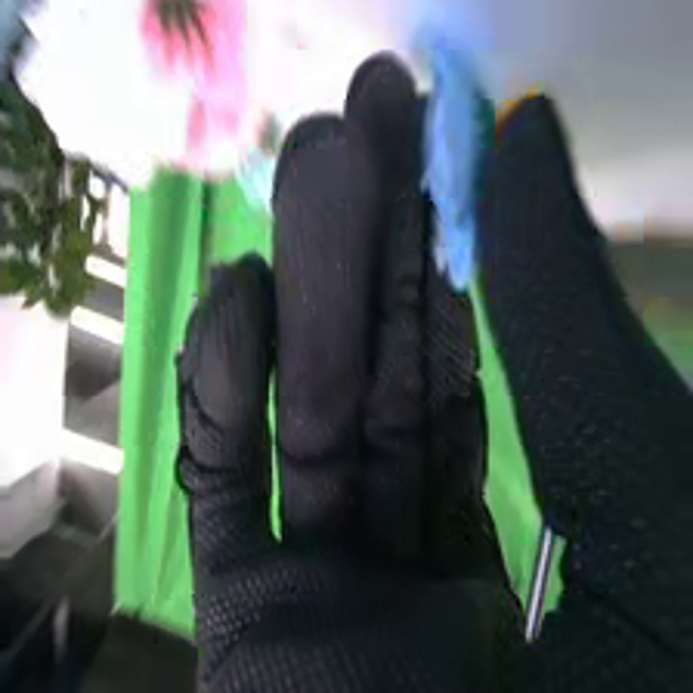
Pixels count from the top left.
Estimate depth: the spot at pixel (7, 465). Tell me briefly.
The estimated depth of the spot at pixel (7, 465) from the camera is 258 cm.
Work out how far the thin shiny rod at (539, 580) is from the camera's viewpoint. Tell me briefly.
The distance from the camera to the thin shiny rod at (539, 580) is 45 cm.
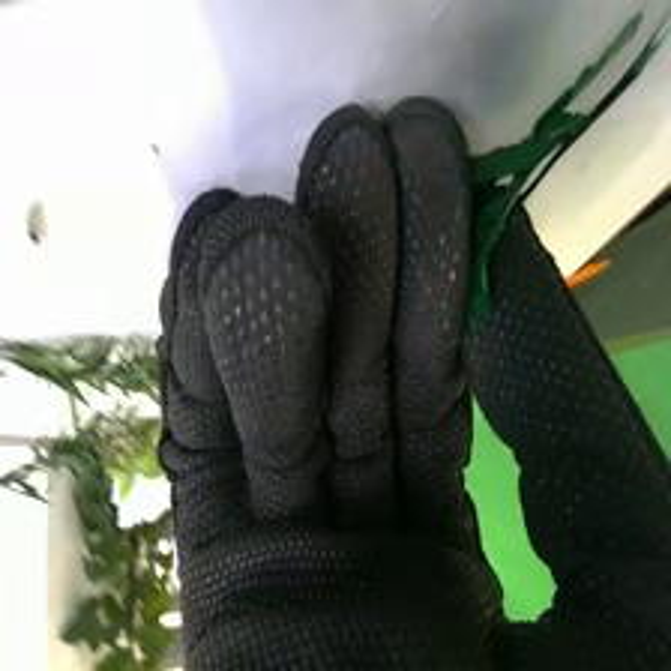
Estimate depth: the spot at pixel (100, 546). Tell me briefly.
The estimated depth of the spot at pixel (100, 546) from the camera is 254 cm.
Work out how far the spot at pixel (67, 606) is from the camera's viewpoint. Tell me briefly.
The distance from the camera to the spot at pixel (67, 606) is 236 cm.
